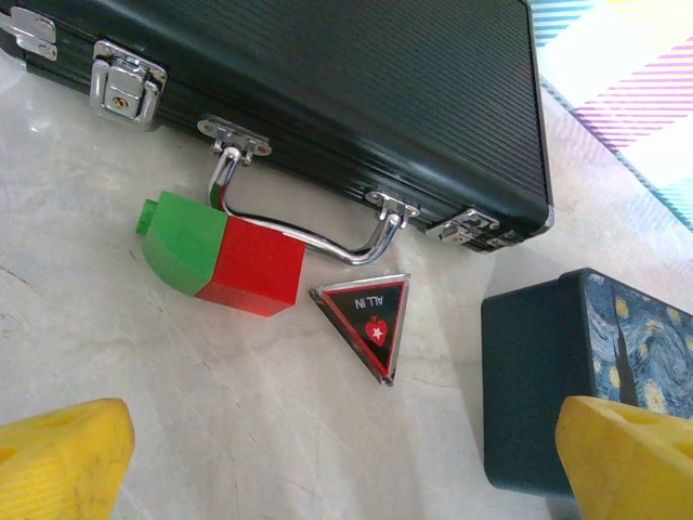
**Does the direction the gripper faces take it within 0.9 inches of the black case at column 326, row 88? (Y/N)**
N

**does the gripper need to shift left to line up with the green-red block at column 222, row 255
(Y/N)**
Y

**What's the camera's distance to the black case at column 326, row 88? No need to be exact.**
8 inches

**How far past the fingertips, in the pointing direction, is the green-red block at column 222, row 255? No need to be exact.**
4 inches

